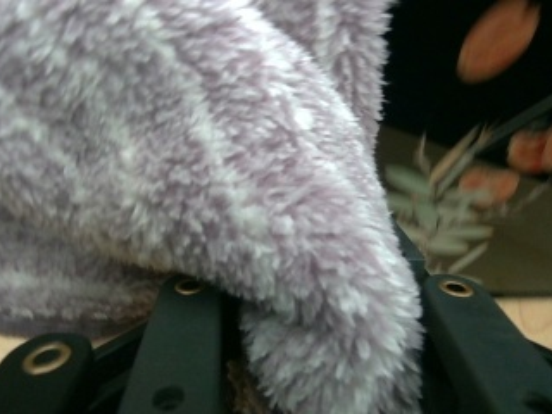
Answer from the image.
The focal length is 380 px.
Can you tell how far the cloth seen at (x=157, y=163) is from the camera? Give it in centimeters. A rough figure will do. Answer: Around 7cm.
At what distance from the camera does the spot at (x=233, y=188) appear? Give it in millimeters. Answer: Around 62mm.
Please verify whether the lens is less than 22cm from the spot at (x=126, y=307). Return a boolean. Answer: True
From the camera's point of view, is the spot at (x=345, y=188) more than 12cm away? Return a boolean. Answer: False
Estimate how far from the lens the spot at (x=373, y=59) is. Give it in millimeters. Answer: Around 74mm.
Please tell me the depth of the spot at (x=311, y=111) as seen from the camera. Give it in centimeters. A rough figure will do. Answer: Around 6cm.
